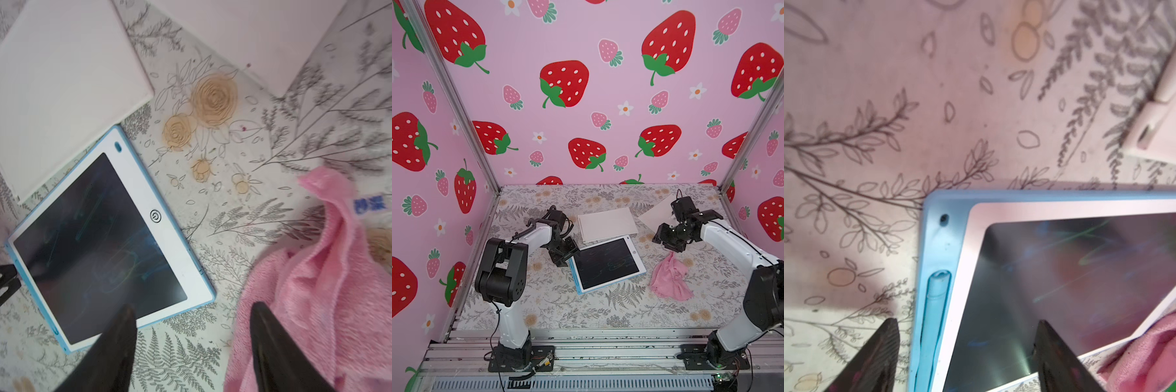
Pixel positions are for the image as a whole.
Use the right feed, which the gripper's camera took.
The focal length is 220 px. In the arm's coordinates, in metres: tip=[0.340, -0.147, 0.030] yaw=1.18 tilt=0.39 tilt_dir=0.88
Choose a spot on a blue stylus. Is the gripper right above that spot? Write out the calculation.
Blue stylus: at (935, 305)
Spot straight below the gripper: (963, 299)
Error right in the image: about -0.013 m
Error up in the image: about 0.002 m
Image right, in the arm's axes = (cos(yaw), sin(yaw)) = (cos(1.18), sin(1.18)) = (0.381, 0.925)
Image up, in the arm's axes = (-sin(yaw), cos(yaw)) = (-0.925, 0.381)
Move = error right * image right + error up * image up = -0.013 * (0.381, 0.925) + 0.002 * (-0.925, 0.381) = (-0.007, -0.011) m
Goal = tip + move = (0.340, -0.147) + (-0.007, -0.011) = (0.333, -0.158) m
Length of the move = sqrt((-0.007)^2 + (-0.011)^2) = 0.013 m
Lined up (within 0.02 m)? 0.013 < 0.02, so yes
